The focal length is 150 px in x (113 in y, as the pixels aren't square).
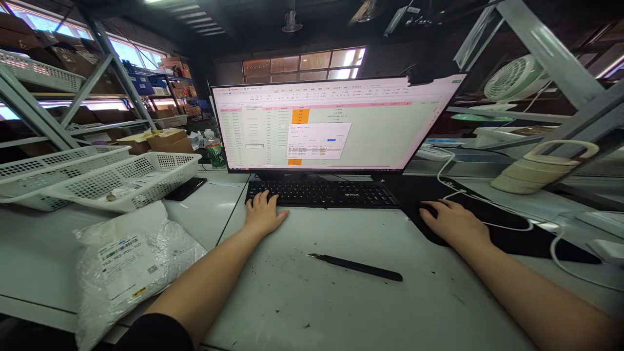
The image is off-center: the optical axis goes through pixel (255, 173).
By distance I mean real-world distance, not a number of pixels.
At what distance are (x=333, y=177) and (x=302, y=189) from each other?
0.18m

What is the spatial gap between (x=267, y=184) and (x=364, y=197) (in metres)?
0.30

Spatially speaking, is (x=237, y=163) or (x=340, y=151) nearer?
(x=340, y=151)

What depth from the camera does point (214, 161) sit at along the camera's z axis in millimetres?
744

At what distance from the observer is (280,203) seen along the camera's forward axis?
46.6 centimetres

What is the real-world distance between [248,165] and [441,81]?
0.51m

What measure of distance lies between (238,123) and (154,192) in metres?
0.40

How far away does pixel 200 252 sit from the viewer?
0.33m

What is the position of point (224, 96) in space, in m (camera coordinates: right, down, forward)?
(-0.077, -0.255, 0.382)

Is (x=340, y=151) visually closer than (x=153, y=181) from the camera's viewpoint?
Yes

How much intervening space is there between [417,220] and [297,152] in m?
0.39

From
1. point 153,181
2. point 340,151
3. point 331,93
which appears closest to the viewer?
point 331,93

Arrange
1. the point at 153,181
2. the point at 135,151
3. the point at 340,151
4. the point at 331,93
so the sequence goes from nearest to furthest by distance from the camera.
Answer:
the point at 331,93
the point at 340,151
the point at 153,181
the point at 135,151

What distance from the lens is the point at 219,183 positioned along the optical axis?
0.63 meters

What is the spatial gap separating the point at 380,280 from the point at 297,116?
0.48m

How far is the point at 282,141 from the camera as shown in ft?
1.45

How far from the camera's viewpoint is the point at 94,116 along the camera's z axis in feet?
7.36

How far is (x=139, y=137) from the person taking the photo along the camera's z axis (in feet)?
2.55

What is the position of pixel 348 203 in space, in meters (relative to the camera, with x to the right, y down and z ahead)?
(0.273, 0.114, 0.452)

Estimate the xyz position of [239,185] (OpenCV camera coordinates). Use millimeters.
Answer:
(-62, 58, 600)

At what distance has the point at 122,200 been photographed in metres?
0.42

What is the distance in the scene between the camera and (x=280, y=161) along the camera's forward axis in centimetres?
49.0
